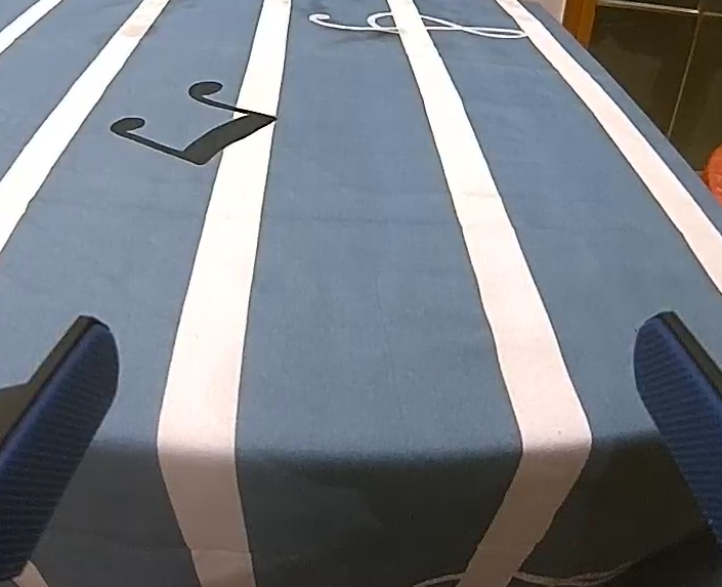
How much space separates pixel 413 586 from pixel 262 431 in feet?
0.44

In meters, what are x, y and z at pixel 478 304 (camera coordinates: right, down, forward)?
(0.053, 0.006, 0.285)

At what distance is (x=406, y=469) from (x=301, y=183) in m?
0.18

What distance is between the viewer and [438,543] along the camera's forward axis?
0.27 metres

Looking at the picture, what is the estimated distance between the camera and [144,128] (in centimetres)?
38.4

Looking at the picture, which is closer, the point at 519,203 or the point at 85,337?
the point at 85,337

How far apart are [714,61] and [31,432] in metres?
1.86

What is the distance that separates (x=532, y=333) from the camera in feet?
0.89

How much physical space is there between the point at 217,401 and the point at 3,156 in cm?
23.6

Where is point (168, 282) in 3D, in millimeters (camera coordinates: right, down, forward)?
(-88, -3, 281)

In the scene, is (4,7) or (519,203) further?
(4,7)

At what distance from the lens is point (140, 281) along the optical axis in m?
0.28

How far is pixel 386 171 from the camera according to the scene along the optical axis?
14.36 inches

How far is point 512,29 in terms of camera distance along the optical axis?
0.58 m

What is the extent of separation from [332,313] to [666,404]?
18.4 centimetres

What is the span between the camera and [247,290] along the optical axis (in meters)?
0.28

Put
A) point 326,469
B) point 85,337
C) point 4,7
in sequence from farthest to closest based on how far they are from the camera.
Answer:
point 4,7
point 326,469
point 85,337

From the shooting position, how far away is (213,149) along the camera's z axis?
1.214 feet

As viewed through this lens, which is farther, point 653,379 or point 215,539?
point 215,539

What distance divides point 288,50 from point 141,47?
0.13 metres

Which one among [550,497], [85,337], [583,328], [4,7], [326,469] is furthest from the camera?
[4,7]

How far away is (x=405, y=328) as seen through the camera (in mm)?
272

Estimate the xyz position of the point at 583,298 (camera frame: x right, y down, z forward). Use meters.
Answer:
(0.106, 0.005, 0.290)
